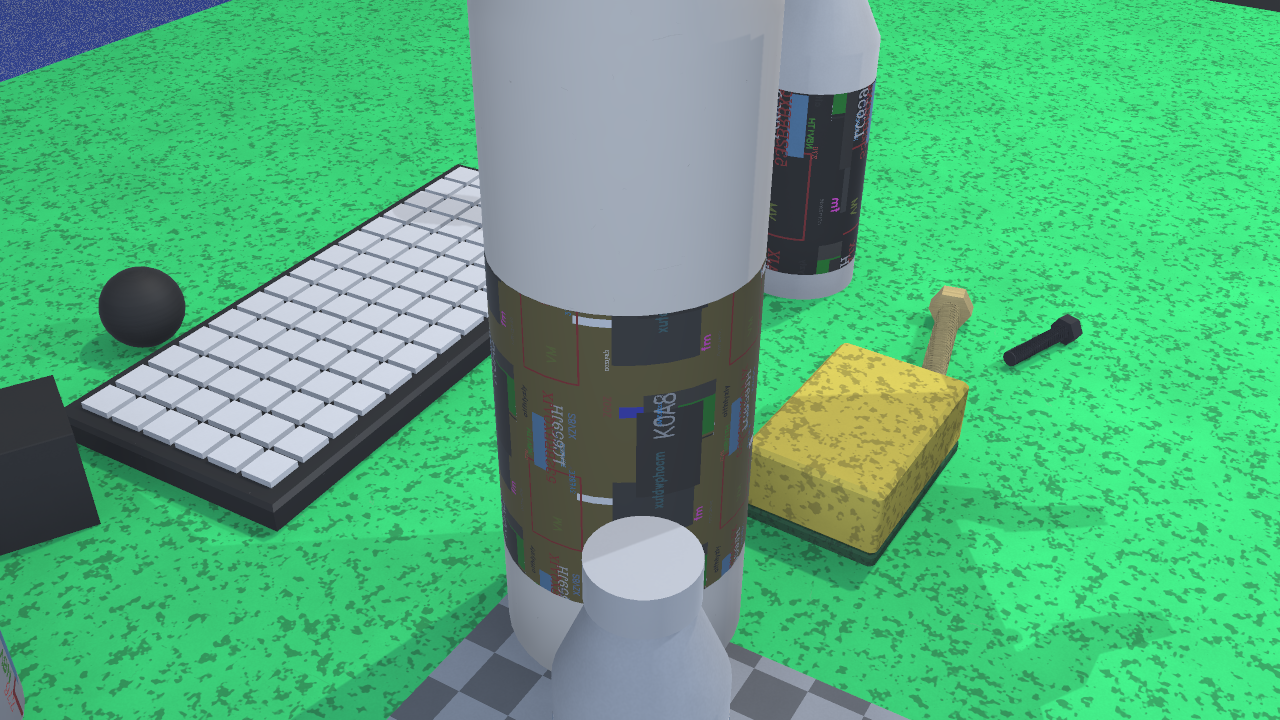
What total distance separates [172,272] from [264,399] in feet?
0.550

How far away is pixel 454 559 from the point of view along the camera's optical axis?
49.6 centimetres

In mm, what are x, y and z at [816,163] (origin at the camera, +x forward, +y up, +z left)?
(621, 97, -88)

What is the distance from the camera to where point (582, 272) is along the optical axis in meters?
0.349

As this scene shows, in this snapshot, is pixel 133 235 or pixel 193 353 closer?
pixel 193 353

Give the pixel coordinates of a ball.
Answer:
[141, 307]

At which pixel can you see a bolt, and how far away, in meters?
(946, 326), 0.617 meters

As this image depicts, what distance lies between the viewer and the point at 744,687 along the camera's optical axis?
0.443m

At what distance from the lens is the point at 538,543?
416 millimetres

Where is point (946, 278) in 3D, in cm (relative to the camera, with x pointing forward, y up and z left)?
(68.5, 4.5, -16.8)

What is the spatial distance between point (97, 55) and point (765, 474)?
708 mm

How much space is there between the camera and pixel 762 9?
0.328 m

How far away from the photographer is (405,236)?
2.243 feet

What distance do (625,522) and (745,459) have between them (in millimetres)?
108

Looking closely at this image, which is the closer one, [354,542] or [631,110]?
[631,110]

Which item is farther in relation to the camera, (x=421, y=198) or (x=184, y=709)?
(x=421, y=198)

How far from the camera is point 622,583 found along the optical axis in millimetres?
297

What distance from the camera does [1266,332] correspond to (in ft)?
2.105

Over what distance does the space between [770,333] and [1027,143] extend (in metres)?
0.306
